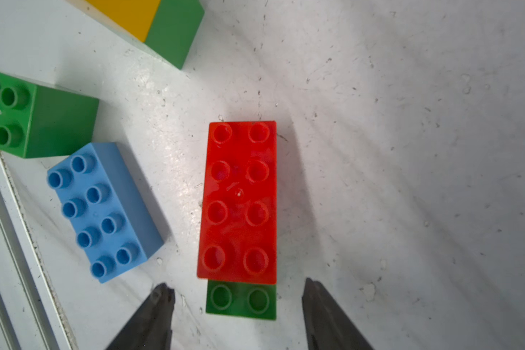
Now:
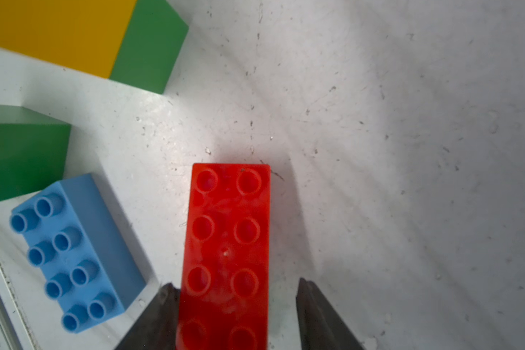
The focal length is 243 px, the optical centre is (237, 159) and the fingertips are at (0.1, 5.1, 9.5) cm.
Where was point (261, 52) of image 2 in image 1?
[267, 31]
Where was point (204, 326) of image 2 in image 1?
[222, 250]
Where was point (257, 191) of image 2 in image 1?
[266, 139]
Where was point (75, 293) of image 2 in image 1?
[103, 244]
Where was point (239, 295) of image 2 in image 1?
[252, 223]
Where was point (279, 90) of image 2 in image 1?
[283, 62]
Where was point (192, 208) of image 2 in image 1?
[209, 156]
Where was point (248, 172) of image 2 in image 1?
[258, 125]
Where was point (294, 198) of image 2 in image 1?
[297, 158]
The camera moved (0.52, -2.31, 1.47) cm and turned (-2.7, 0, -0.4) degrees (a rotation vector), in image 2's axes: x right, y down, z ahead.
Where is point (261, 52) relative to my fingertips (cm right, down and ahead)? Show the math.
In image 1: (267, 31)
Lens distortion: small, but non-square pixels can throw off triangulation
Depth ≈ 10.6 cm
Right of the camera ≈ 1.1 cm
Down from the camera ≈ -4.4 cm
From the fingertips = (right, down, depth) - fingertips = (1.1, -4.4, 10.6) - (0.1, 5.1, 9.5) = (1.0, -9.5, 1.1) cm
Between the fingers? no
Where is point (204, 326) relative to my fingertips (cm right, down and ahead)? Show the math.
In image 1: (222, 250)
Lens distortion: small
With the camera's turn undone = (222, 250) rotated by (2.7, 0, 0.4) degrees = (222, 237)
Shift in y = 237 - 326 = -89 px
Pixels from centre = 237 - 159 = 78 px
Depth = (focal length · move down - pixels from centre · move ahead) / shift = (243 · (-2.31) - 78 · 1.47) / (-89) = (-561.33 - 114.66) / (-89) = -675.99 / (-89) = 7.6 cm
Right of the camera ≈ -1.0 cm
Down from the camera ≈ 4.9 cm
From the fingertips = (right, down, depth) - fingertips = (-1.0, 4.9, 7.6) - (0.1, 5.1, 9.5) = (-1.1, -0.2, -1.9) cm
Between the fingers? maybe
